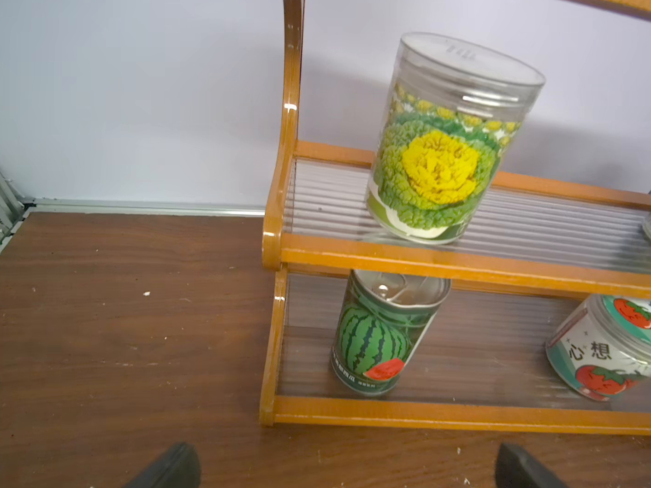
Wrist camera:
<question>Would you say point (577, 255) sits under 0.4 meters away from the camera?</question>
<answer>yes</answer>
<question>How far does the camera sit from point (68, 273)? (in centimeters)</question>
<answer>approx. 37.5 centimeters</answer>
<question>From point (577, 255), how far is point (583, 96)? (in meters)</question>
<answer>approx. 0.347 meters</answer>
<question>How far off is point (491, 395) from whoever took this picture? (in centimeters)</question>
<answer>approx. 29.2 centimeters</answer>
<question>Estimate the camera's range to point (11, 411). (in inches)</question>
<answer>approx. 10.4 inches</answer>
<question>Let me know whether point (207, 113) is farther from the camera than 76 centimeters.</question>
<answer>no</answer>
